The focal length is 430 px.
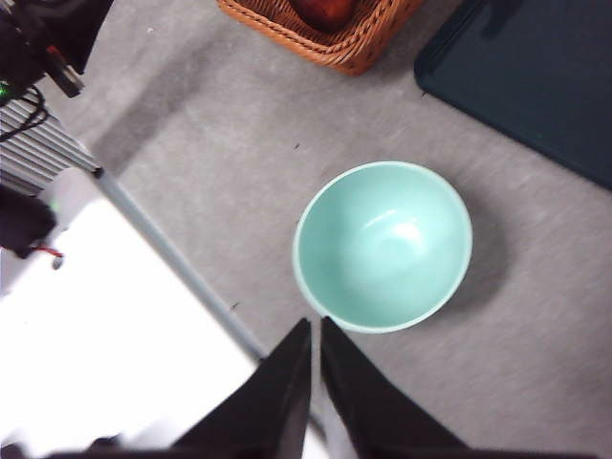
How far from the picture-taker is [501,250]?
1.029 ft

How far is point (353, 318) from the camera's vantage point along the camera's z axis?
0.299 meters

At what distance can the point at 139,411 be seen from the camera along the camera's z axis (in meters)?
0.372

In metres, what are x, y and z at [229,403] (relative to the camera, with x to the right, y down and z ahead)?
(-0.015, 0.032, 0.079)

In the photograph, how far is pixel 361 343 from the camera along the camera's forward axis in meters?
0.327

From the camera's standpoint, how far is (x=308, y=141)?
40.6cm

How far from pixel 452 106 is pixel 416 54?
2.65 inches

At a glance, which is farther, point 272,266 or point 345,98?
point 345,98

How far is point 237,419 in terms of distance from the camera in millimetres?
74

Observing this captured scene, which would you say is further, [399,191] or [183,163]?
[183,163]

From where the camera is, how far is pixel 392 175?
0.321 meters

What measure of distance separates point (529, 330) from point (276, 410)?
264 mm

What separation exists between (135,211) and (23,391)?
20.6 centimetres

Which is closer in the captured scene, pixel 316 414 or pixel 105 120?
pixel 316 414

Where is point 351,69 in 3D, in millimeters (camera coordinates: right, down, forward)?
(35, -146, 395)

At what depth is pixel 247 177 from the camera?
0.416 m

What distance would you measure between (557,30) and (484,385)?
0.285 meters

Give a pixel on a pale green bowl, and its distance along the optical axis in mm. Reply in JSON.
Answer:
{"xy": [382, 245], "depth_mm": 345}
